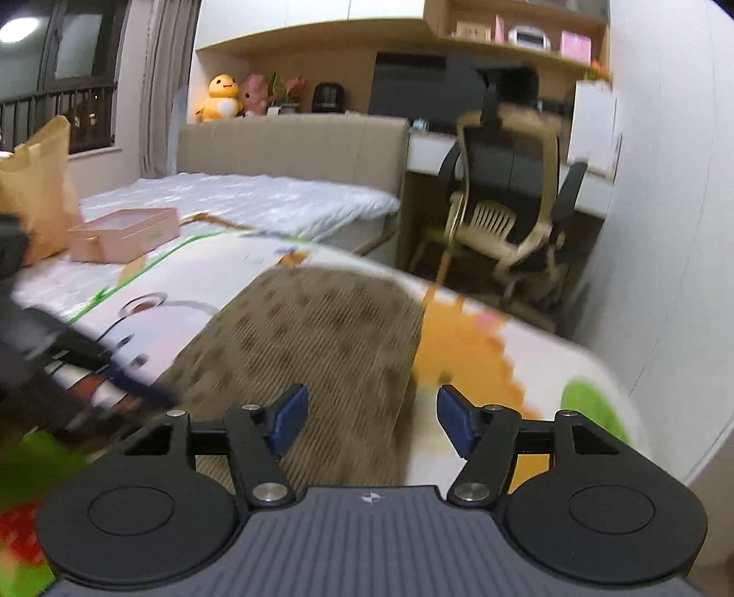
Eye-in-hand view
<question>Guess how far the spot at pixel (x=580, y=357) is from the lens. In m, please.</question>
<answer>0.380 m</answer>
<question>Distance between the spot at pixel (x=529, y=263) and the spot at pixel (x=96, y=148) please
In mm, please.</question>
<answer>2872 mm</answer>
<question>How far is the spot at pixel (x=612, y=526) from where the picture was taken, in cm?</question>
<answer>3.8 cm</answer>
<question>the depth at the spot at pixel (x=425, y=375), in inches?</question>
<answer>13.0 in</answer>
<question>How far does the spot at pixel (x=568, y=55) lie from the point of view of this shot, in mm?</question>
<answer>1167 mm</answer>
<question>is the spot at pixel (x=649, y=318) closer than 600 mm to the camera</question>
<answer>No</answer>
